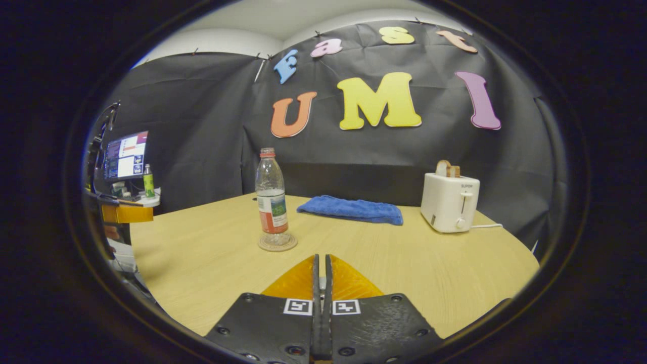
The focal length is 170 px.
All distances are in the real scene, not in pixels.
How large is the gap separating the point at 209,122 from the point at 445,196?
1219 mm

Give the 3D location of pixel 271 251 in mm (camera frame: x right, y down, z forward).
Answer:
(-109, 150, 288)

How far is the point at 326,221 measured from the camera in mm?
468

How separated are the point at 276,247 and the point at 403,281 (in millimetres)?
252

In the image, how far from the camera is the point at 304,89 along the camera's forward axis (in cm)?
75.3

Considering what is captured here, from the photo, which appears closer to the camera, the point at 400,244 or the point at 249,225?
the point at 400,244

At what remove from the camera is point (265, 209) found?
0.305 metres

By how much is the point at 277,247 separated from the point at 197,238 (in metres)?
0.219

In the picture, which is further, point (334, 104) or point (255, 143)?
point (255, 143)

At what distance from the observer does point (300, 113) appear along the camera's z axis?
769 mm

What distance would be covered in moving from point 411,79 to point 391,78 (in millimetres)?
90

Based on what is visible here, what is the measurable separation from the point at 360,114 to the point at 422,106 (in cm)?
27.7

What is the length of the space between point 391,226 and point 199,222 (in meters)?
0.598

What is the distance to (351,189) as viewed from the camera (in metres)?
0.677

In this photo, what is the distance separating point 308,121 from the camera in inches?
29.47

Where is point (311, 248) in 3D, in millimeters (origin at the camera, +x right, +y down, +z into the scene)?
(-29, 147, 310)

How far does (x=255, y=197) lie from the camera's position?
0.749 m

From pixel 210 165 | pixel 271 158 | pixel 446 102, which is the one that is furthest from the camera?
pixel 210 165

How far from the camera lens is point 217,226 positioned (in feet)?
1.238

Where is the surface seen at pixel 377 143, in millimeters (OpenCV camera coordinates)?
(208, -195, 599)

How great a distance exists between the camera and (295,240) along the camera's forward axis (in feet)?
1.103

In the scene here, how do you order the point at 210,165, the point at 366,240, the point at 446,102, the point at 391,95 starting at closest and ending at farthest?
the point at 366,240 → the point at 446,102 → the point at 391,95 → the point at 210,165

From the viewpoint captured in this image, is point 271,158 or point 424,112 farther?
point 424,112
